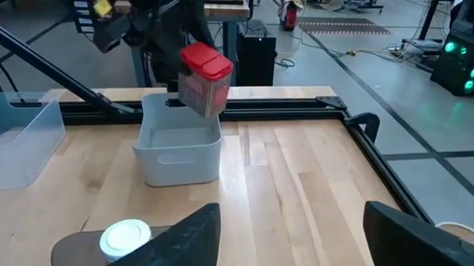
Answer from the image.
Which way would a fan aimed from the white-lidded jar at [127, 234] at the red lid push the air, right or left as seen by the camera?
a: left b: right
b

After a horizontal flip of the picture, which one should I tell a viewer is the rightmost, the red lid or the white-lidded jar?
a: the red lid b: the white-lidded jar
b

